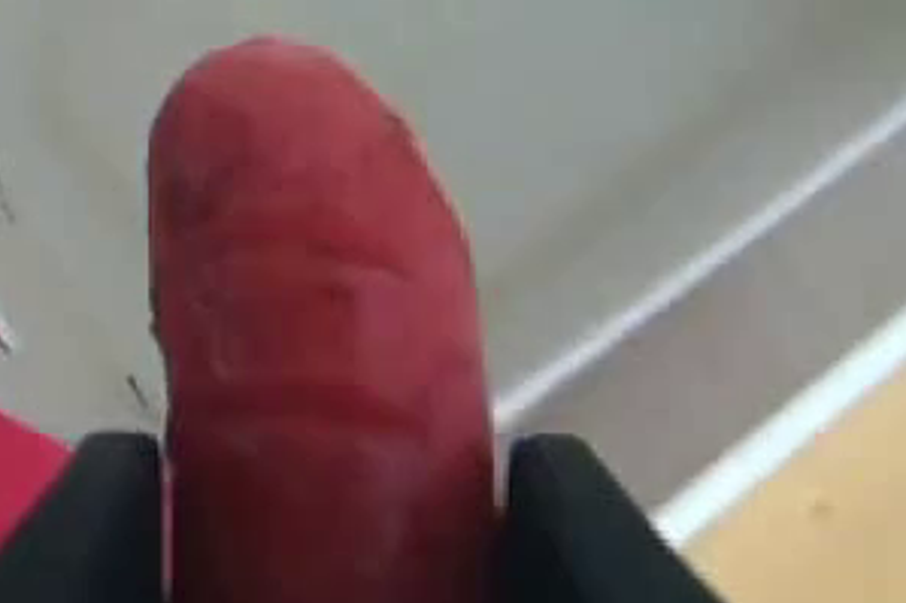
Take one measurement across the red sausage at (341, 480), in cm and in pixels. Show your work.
Physical span ≈ 2.3 cm
Edge pixels: (171, 478), (493, 483)
Span in the image = √((493 − 171)² + (483 − 478)²) = 322 px
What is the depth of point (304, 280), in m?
0.107
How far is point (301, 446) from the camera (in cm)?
10.3
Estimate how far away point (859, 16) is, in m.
0.324
